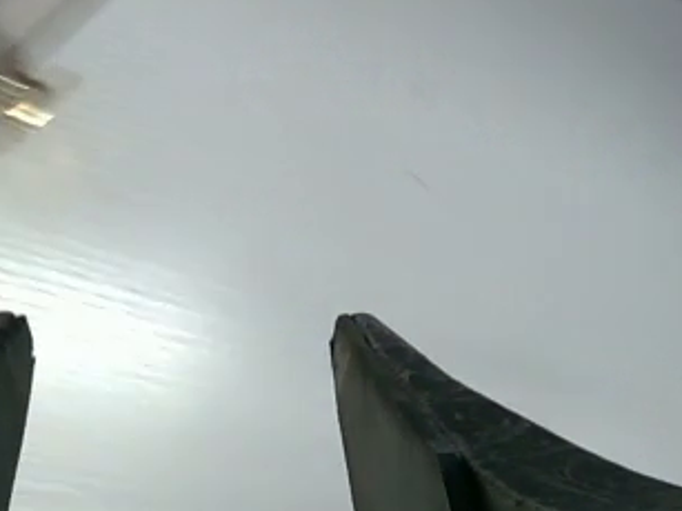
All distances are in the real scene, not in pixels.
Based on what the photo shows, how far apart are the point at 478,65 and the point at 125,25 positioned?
0.235 meters

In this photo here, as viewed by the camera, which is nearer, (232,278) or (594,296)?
(232,278)

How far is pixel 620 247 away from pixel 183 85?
32.1cm

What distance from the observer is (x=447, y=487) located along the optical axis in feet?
0.265

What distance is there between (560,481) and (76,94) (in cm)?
29.3

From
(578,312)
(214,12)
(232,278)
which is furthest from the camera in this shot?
(578,312)

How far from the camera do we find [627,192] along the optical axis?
23.43 inches

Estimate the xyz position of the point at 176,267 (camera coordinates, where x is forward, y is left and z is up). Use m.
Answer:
(0.346, 0.066, -0.005)

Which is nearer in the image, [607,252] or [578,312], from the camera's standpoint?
[578,312]

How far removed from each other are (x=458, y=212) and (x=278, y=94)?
0.408 feet

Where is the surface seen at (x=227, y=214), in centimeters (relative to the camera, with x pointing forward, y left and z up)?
(36.9, 4.9, 1.8)

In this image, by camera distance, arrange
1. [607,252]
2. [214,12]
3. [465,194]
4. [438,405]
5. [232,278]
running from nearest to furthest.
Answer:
[438,405], [232,278], [214,12], [465,194], [607,252]

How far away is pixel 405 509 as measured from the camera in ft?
0.322

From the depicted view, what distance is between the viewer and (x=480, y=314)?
1.526ft

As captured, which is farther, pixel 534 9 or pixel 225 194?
pixel 534 9

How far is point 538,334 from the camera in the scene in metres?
0.494

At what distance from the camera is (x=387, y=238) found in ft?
1.418

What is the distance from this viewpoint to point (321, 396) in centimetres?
38.0

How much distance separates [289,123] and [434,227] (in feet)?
0.325

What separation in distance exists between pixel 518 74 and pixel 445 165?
0.350 ft

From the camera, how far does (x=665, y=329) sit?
58.3cm

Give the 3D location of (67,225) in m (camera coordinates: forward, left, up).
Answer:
(0.317, 0.103, 0.011)

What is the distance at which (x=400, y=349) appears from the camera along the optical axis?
0.125 metres
